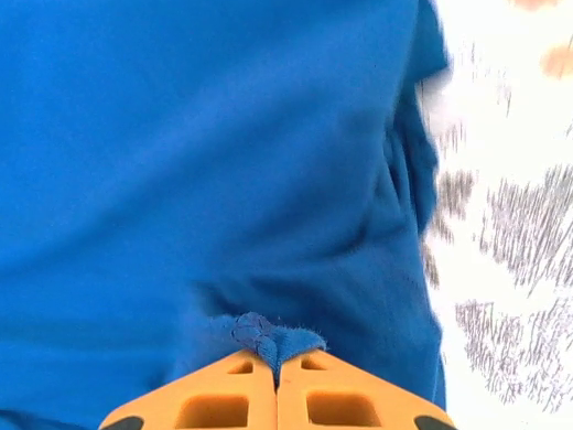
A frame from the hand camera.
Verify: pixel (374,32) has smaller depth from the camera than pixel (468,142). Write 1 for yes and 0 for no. 1
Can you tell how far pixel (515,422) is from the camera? The depth of pixel (515,422) is 0.189m.
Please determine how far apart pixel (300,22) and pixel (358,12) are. The estimated distance from pixel (358,12) to pixel (300,22) is 0.024m.
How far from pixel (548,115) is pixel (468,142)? Pixel (468,142) and pixel (548,115) are 0.036m apart.
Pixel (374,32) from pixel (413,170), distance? The straight-line distance between pixel (374,32) and pixel (413,170) is 0.062m.
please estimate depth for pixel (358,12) The distance between the lens and pixel (358,12) is 0.174m.
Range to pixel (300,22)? Pixel (300,22) has a depth from the camera of 0.175m.
